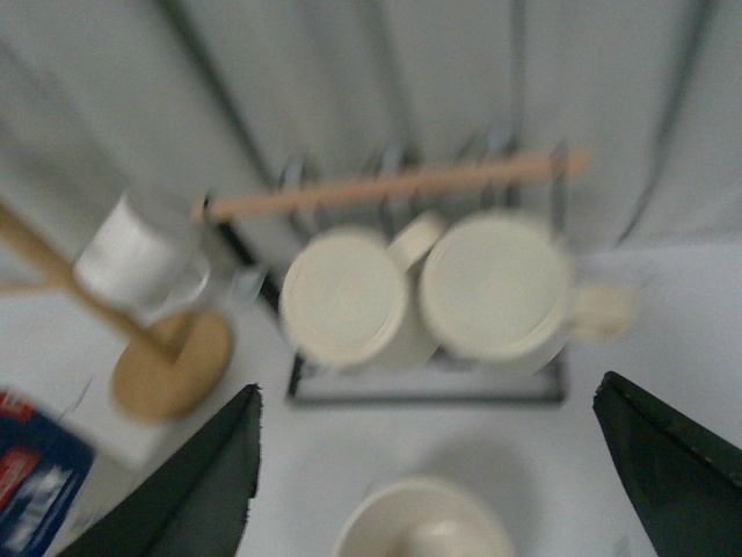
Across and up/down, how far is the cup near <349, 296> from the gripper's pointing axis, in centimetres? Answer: left by 1.9cm / down by 5.1cm
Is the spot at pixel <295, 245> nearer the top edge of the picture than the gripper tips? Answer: yes
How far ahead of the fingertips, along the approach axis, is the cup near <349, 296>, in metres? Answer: 0.121m
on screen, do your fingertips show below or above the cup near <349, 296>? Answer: below
